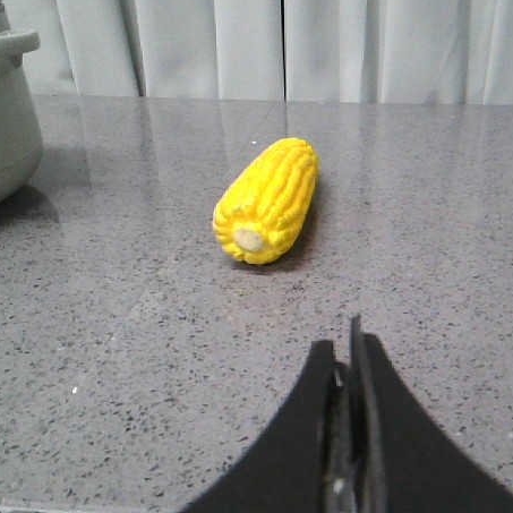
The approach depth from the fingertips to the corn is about 20.0 centimeters.
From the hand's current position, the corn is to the left.
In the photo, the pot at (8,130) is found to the left of the gripper.
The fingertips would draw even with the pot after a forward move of 27.6 centimeters.
